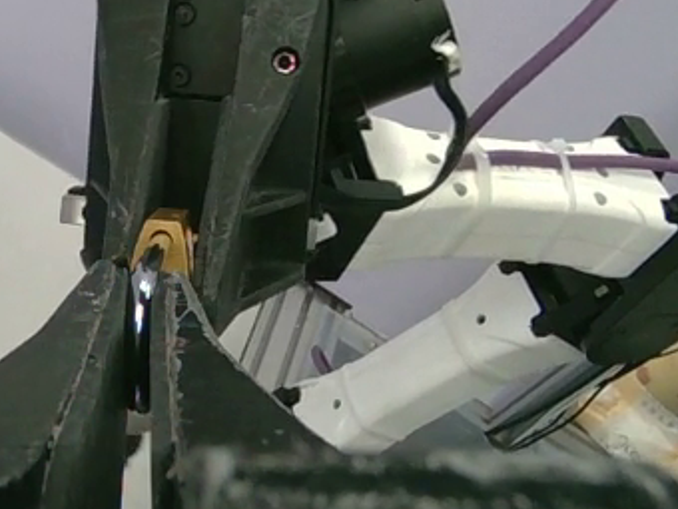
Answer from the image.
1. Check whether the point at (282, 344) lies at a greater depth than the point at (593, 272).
Yep.
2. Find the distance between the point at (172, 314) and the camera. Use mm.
116 millimetres.
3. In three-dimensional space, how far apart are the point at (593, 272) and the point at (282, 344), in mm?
441 millimetres.
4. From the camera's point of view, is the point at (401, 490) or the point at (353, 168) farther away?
The point at (353, 168).
